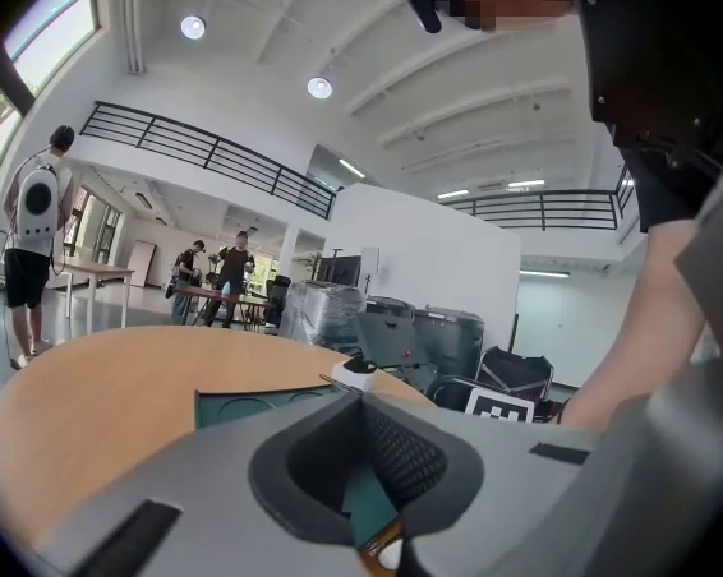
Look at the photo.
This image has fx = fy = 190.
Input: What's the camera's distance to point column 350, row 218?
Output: 482.8 centimetres.
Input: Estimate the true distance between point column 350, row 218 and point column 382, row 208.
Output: 104.1 centimetres.
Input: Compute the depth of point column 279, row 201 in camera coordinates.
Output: 457.7 centimetres.
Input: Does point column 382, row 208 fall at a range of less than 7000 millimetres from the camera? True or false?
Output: True.
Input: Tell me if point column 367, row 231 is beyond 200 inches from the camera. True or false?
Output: False.
